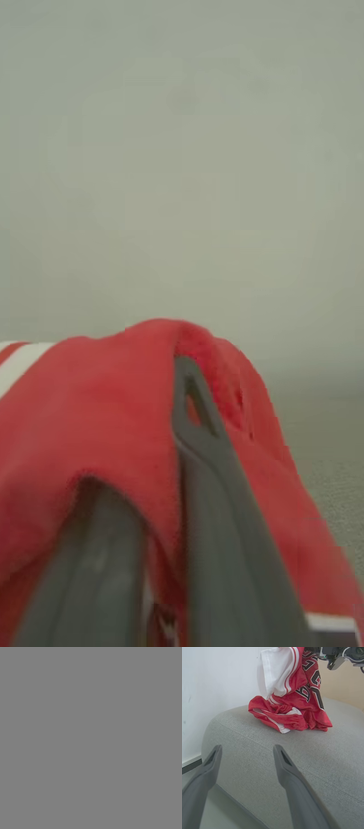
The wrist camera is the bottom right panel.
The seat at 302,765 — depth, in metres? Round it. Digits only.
0.31

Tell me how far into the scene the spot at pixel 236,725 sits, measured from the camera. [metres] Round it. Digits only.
0.38

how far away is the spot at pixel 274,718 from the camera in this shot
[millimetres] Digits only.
359

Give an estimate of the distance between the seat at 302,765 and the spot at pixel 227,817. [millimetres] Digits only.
349

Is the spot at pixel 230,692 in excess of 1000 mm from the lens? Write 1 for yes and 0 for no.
0

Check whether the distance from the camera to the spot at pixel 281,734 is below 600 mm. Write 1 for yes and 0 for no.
1

